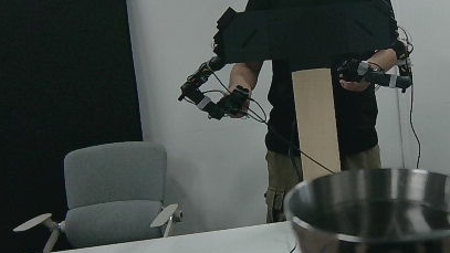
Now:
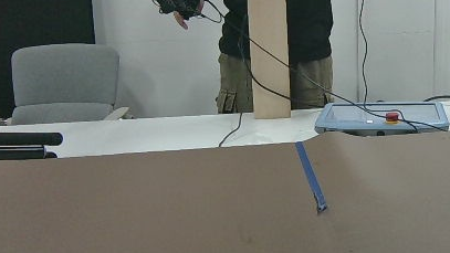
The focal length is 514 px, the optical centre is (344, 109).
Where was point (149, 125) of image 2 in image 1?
[204, 243]
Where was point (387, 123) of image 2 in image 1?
out of view
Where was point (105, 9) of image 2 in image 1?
[151, 104]
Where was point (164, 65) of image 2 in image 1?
[209, 154]
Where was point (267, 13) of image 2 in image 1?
[316, 121]
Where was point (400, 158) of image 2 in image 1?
out of view
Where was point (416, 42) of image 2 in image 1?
out of view
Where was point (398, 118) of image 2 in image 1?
out of view
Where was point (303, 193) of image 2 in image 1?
out of view
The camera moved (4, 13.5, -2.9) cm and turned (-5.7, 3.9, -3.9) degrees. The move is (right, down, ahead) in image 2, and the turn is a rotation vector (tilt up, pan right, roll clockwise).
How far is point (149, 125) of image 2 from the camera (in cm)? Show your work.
Match in image 1: (204, 243)
Lens distortion: small
Without the rotation = (204, 243) rotated by (5.7, -3.9, 3.9) degrees = (162, 181)
Parallax in y = 181 - 125 = 56 px
Pixels from centre = 181 - 109 = 72 px
Depth = (focal length × move down - pixels from centre × move ahead) / parallax = (514 × 13.5 - 72 × (-2.9)) / 56 = (6939 - (-208.8)) / 56 = 7147.8 / 56 = 127.6 cm
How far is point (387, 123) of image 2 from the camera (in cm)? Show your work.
Match in image 1: out of view, so can't triangulate
Estimated depth ≈ 111.3 cm
